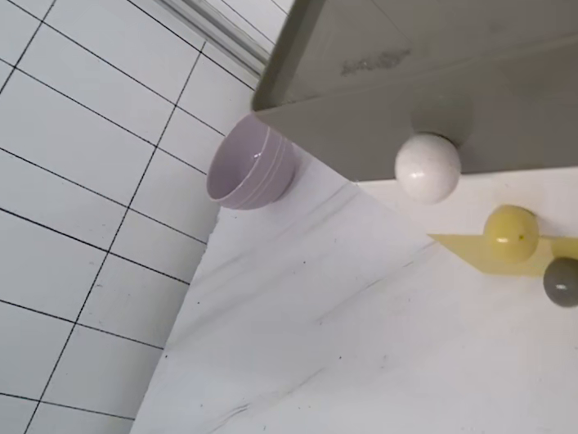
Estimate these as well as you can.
How far away from the viewer does the spot at (466,300) sit?
About 40.5 cm.
Estimate the real-world distance between the spot at (368,241) and the spot at (466,300).
About 14.0 cm.
Can you tell how far the spot at (368,241) is from the camera?
About 52.7 cm.
What's the z-distance of the spot at (277,308) from the camera?
About 59.6 cm.
What's the camera-distance offset of the spot at (15,192) beyond the spot at (329,64)?
About 43.0 cm.
Work out which of the spot at (242,93) and the spot at (331,360) is closer to the camera.
The spot at (331,360).
What's the distance between the spot at (331,360) and the spot at (329,64)?
About 29.7 cm.
